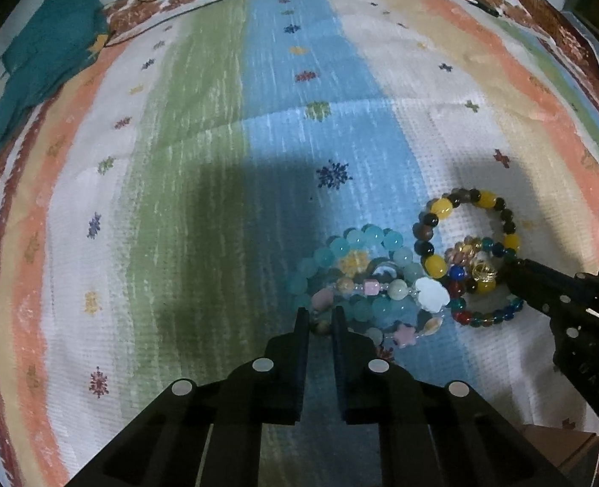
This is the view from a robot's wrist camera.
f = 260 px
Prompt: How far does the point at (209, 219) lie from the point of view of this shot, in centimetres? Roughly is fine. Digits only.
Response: 16

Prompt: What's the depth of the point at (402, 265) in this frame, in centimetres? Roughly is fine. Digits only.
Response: 14

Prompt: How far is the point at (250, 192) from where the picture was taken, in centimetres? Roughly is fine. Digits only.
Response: 16

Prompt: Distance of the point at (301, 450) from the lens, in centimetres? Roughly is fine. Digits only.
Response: 11

